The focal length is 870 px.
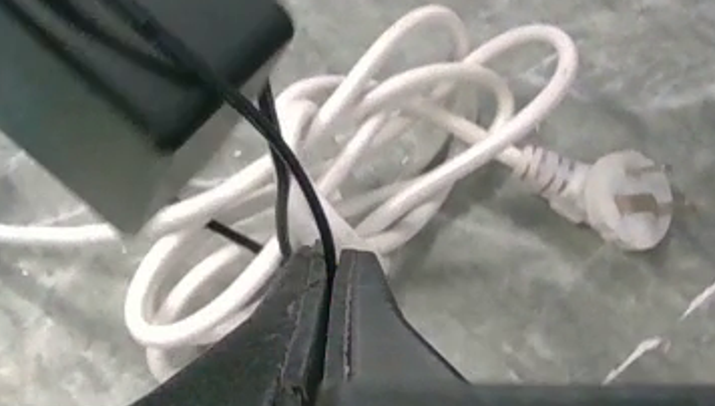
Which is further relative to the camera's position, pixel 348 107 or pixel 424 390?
pixel 348 107

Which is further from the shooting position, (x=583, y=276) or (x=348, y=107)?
(x=583, y=276)

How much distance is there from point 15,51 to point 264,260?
0.16m

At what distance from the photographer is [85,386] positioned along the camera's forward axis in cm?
31.4

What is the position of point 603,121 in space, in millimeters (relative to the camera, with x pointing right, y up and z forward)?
(98, 33, 343)

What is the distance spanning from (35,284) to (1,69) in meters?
0.21

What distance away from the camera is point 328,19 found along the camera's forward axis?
14.83 inches

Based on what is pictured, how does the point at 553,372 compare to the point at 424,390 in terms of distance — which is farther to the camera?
the point at 553,372

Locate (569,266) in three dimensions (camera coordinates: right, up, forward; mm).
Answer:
(78, -23, 319)

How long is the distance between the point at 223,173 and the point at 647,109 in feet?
0.56

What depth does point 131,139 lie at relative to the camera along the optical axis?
12.7 cm

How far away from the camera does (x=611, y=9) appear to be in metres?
0.37

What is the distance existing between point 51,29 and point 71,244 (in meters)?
0.23

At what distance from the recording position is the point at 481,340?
1.016 ft

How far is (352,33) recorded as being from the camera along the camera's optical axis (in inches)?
14.63

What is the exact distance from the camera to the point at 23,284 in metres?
0.33

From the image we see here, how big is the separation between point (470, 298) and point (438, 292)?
12 mm

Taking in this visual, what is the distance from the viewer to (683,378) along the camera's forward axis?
0.980 ft

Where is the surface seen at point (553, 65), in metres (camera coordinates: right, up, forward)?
(0.081, 0.057, 0.358)

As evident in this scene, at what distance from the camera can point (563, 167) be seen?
31.1 cm

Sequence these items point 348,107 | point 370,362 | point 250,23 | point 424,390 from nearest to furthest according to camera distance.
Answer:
point 424,390, point 370,362, point 250,23, point 348,107

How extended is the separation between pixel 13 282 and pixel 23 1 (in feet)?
0.78

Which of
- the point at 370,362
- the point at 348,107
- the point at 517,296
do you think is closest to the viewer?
the point at 370,362
